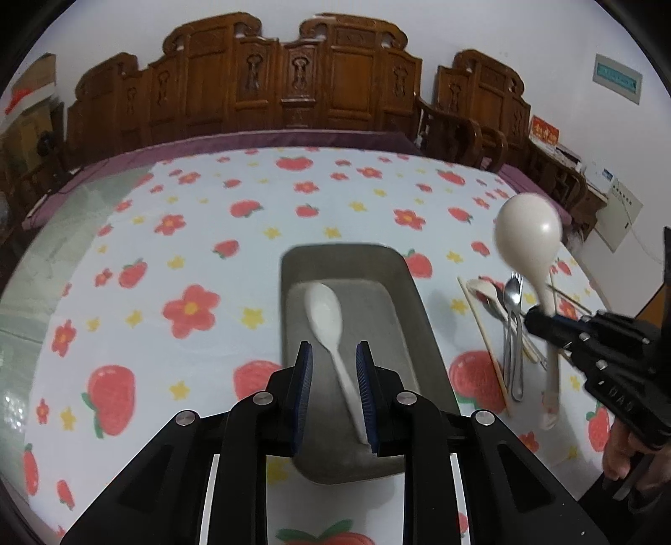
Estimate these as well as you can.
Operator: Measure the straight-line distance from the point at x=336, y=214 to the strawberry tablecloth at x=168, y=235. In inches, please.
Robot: 10.4 in.
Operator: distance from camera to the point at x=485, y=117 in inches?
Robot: 41.5 in.
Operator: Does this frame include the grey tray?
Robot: Yep.
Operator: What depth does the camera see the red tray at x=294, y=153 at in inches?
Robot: Red tray not visible.
